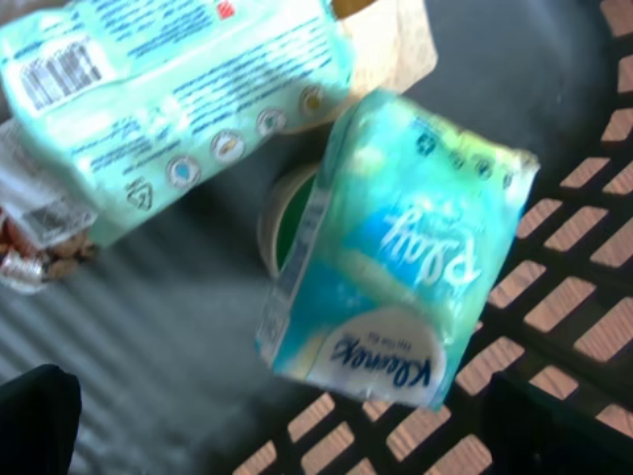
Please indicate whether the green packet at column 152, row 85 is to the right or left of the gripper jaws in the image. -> Left
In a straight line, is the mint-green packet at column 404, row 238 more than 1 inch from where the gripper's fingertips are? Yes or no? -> Yes
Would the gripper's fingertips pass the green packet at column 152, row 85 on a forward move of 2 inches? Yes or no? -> No
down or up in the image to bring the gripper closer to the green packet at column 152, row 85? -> Up
